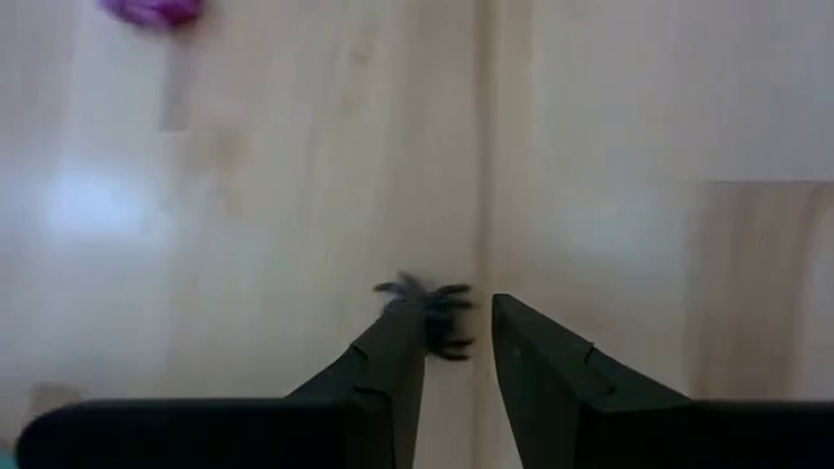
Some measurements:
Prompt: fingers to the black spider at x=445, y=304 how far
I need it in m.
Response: Around 0.017 m

